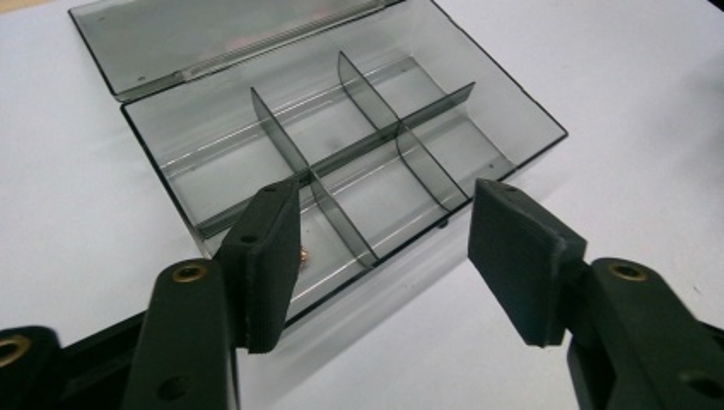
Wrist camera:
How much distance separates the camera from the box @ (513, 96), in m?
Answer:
around 0.205 metres
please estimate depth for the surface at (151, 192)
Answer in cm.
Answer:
around 19.4 centimetres
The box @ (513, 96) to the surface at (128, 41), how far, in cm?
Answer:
around 23.4 centimetres
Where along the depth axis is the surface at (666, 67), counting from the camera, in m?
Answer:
around 0.302 metres
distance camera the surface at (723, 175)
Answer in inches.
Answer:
around 10.2 inches
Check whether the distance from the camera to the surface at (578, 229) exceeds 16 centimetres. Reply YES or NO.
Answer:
YES
